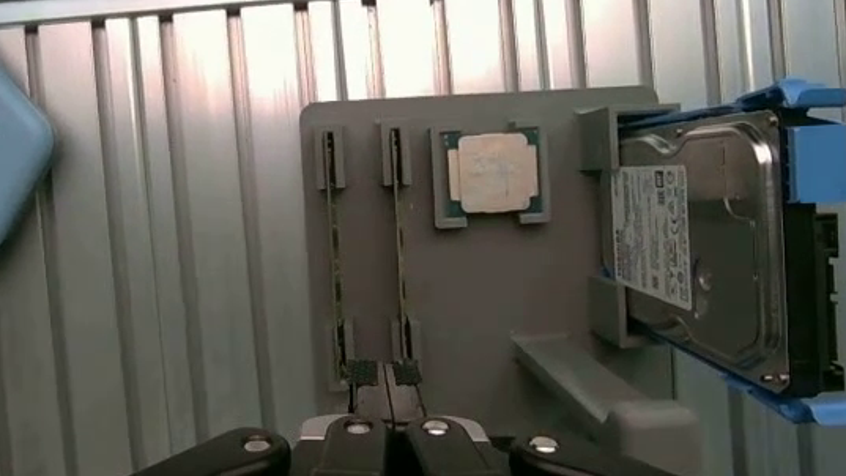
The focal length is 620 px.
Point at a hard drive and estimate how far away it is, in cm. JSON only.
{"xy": [722, 259], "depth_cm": 23.8}
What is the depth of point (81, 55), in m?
0.366
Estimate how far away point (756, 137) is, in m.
0.217
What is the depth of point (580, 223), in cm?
35.5
